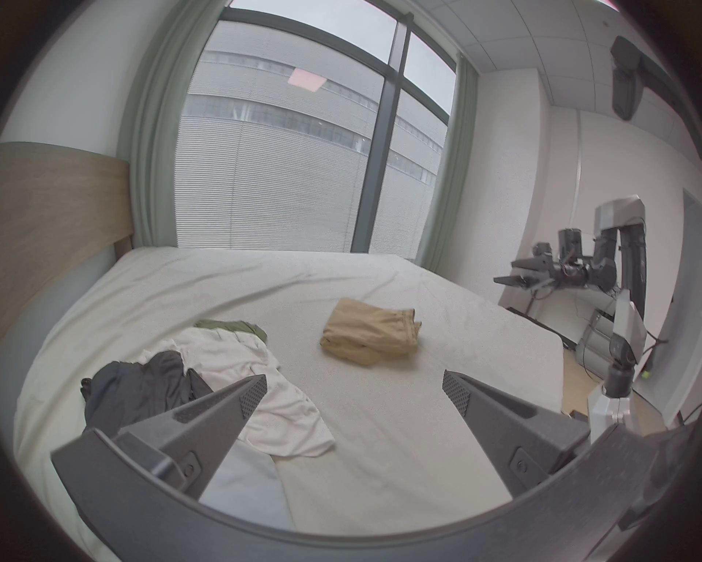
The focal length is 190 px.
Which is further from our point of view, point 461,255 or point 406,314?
point 461,255

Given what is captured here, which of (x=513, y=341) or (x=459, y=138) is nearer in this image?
(x=513, y=341)

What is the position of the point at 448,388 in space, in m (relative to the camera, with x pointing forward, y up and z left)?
(0.081, -0.054, -0.049)

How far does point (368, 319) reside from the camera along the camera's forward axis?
1.660 ft

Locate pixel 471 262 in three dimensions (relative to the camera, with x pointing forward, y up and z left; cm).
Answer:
(184.5, 20.9, -132.6)

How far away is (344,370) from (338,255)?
0.970m

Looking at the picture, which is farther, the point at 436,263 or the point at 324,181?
the point at 436,263

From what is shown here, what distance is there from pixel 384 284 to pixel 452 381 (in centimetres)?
85.3

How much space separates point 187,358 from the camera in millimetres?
249

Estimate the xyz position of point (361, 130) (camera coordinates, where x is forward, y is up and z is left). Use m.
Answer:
(1.264, 1.205, -0.091)

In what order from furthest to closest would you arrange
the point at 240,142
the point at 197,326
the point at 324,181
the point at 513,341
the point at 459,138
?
the point at 459,138
the point at 324,181
the point at 240,142
the point at 513,341
the point at 197,326

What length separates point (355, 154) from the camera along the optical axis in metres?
1.324

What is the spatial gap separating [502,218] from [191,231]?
2606mm

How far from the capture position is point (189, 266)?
2.120ft

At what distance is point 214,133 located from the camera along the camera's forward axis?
779 millimetres

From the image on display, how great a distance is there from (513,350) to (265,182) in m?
1.540

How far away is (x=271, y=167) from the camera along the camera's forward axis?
1.050 meters

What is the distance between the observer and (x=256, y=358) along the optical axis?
306 millimetres

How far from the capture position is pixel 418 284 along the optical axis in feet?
3.397

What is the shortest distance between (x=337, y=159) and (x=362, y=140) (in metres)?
0.296

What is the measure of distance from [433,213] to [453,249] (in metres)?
0.531

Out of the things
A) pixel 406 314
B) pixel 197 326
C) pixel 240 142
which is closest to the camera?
pixel 197 326

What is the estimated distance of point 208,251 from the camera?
861 mm
